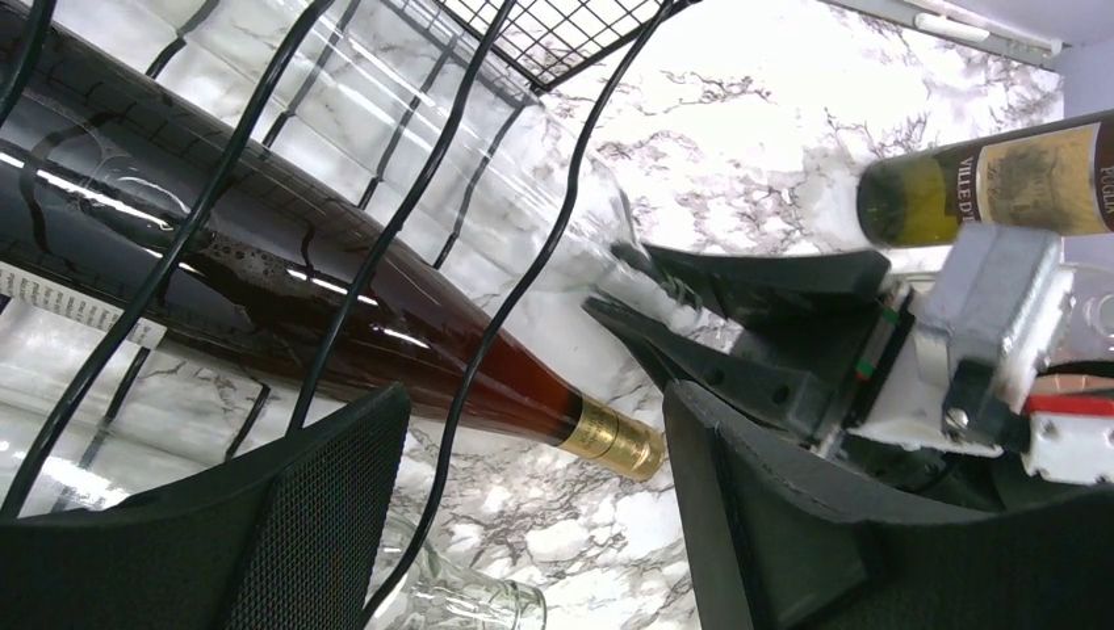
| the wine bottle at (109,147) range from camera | 14cm |
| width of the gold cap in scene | 3cm |
